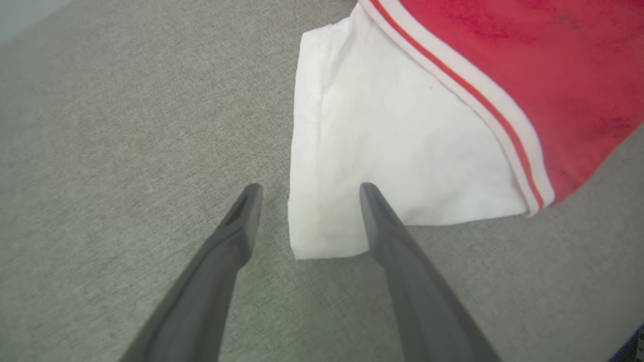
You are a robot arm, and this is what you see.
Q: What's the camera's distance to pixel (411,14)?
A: 13.5 cm
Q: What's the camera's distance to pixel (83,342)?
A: 11.5 cm
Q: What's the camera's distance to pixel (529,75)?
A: 12.0 cm
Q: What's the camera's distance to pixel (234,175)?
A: 13.6 cm
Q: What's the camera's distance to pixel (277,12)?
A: 17.6 cm
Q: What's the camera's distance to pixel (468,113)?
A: 12.7 cm
